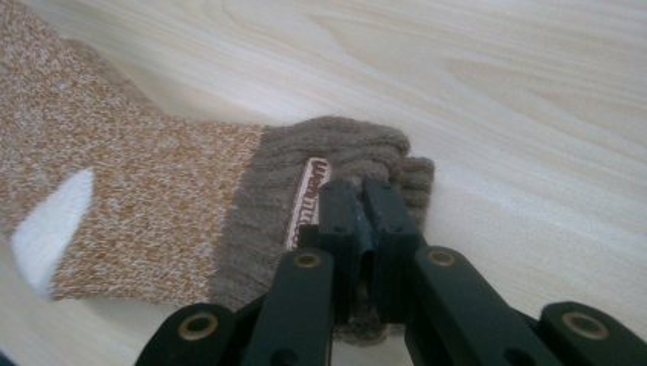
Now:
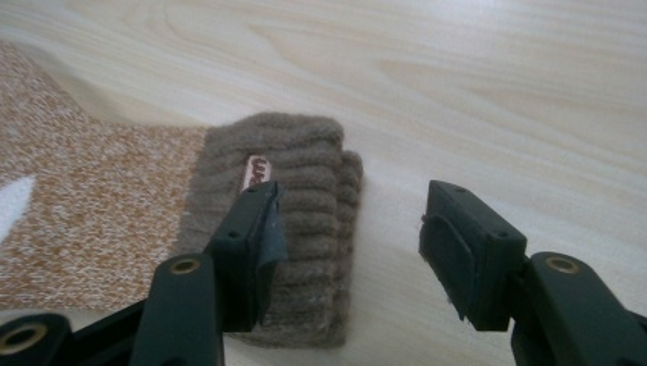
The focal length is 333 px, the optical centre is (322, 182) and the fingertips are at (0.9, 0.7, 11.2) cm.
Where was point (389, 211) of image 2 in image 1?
[455, 212]
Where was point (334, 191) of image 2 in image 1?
[401, 194]
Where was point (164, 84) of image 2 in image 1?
[225, 75]
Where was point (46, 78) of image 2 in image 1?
[98, 63]
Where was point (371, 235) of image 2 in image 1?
[438, 234]
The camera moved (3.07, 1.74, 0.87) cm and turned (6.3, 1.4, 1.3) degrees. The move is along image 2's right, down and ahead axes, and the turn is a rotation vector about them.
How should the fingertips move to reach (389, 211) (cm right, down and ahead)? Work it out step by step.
In image 1: (455, 212)
Lens distortion: small
Corrected for the turn = (455, 212) rotated by (-6.3, -1.4, -1.3) degrees = (449, 246)
Parallax in x = 449 - 389 = 60 px
Pixels from centre = 449 - 322 = 127 px
Depth = (focal length · move right - pixels from centre · move ahead) / parallax = (333 · 3.07 - 127 · 0.87) / 60 = (1022.31 - 110.49) / 60 = 911.82 / 60 = 15.2 cm
Right of the camera = (x - centre x) · depth / focal length = (389 - 322) · 15.2 / 333 = 3.1 cm
Down from the camera = (y - centre y) · depth / focal length = (211 - 182) · 15.2 / 333 = 1.3 cm
From the fingertips = (right, down, depth) - fingertips = (3.1, 1.3, 15.2) - (0.9, 0.7, 11.2) = (2.2, 0.6, 4.0) cm
If I closed now, would that point be between the fingertips? no
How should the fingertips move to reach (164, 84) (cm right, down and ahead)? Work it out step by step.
In image 1: (225, 75)
Lens distortion: small
Corrected for the turn = (225, 75) rotated by (-6.3, -1.4, -1.3) degrees = (217, 116)
Parallax in x = 217 - 164 = 53 px
Pixels from centre = 217 - 322 = -105 px
Depth = (focal length · move right - pixels from centre · move ahead) / parallax = (333 · 3.07 - (-105) · 0.87) / 53 = (1022.31 - (-91.35)) / 53 = 1113.66 / 53 = 21.0 cm
Right of the camera ≈ -10.1 cm
Down from the camera ≈ -6.2 cm
From the fingertips = (right, down, depth) - fingertips = (-10.1, -6.2, 21.0) - (0.9, 0.7, 11.2) = (-11.0, -6.9, 9.8) cm
If I closed now, would that point be between the fingertips? no
